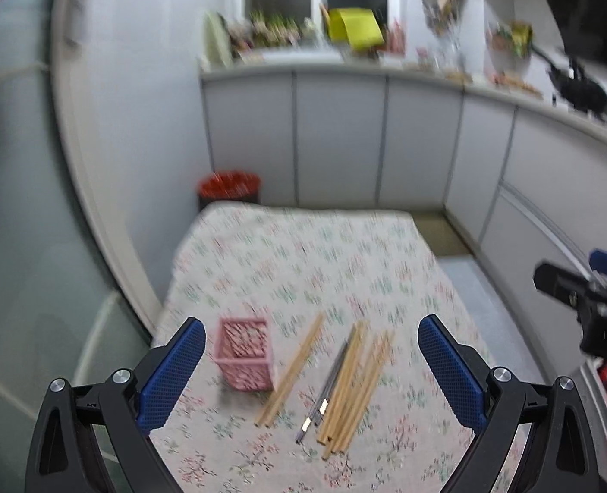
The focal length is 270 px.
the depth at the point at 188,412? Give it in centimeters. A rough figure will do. 32 centimeters
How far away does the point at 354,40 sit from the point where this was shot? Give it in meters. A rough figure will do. 1.00 meters
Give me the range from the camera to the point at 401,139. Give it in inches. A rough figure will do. 43 inches
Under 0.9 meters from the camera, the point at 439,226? No
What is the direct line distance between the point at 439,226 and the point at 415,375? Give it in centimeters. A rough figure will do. 111 centimeters
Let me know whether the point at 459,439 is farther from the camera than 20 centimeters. Yes
